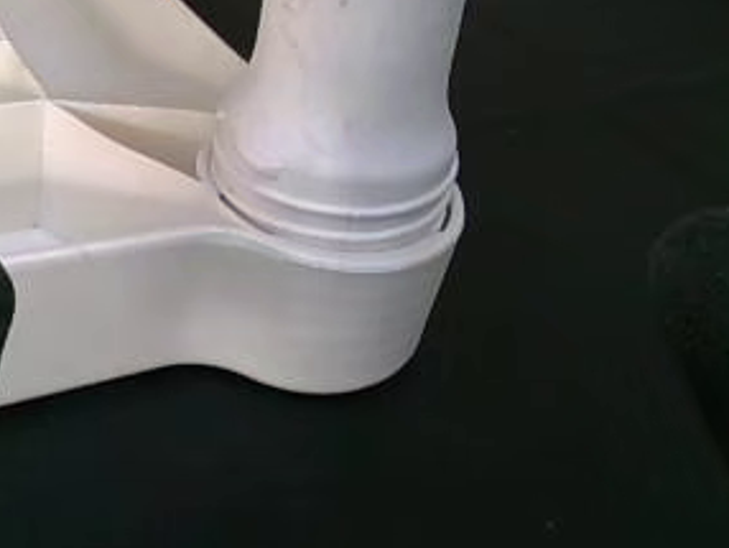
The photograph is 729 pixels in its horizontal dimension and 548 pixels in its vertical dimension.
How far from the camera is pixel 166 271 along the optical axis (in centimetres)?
19.8

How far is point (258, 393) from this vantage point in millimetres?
215

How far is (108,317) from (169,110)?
48mm

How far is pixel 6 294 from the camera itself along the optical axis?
0.321 feet

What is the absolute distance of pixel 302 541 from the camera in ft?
0.617

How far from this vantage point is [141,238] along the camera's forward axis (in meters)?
0.191

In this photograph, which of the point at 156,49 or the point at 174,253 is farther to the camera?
the point at 156,49

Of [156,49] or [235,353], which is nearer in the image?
[235,353]

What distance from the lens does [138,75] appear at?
0.287 meters

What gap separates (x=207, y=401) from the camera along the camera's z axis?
0.690ft

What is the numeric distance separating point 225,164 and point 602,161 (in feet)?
0.526

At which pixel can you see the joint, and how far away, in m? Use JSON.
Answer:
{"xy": [337, 207], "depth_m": 0.197}

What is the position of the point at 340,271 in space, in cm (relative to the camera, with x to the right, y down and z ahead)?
(-0.5, -0.1, 19.9)

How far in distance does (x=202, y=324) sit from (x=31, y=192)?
0.146 feet

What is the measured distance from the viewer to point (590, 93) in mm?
370

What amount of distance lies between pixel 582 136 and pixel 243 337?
6.69 inches

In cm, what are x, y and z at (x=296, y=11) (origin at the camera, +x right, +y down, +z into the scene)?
(-1.2, -4.6, 18.1)
